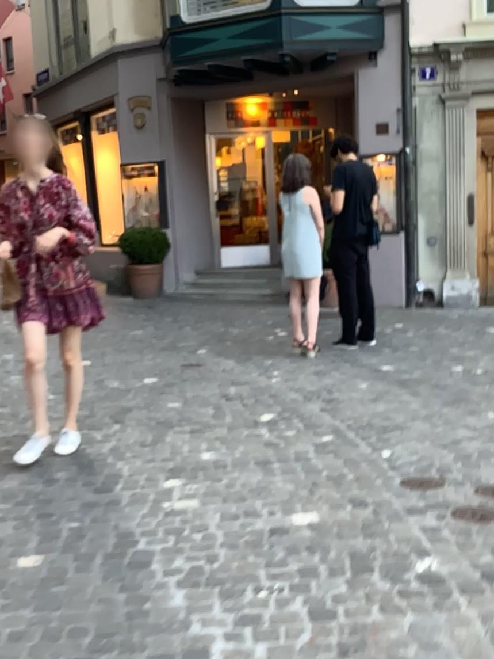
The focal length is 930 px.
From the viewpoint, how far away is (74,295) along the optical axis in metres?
4.81

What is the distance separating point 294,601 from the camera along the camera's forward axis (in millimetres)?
2991

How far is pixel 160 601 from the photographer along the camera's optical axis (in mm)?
3027

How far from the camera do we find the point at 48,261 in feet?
15.8

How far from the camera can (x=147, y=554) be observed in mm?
3440

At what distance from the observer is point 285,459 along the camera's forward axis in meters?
4.58

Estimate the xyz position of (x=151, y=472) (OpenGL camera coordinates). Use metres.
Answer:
(-0.46, -0.69, -4.48)

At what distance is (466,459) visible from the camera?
14.5 feet

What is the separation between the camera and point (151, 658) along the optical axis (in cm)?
264

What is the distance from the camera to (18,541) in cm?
360
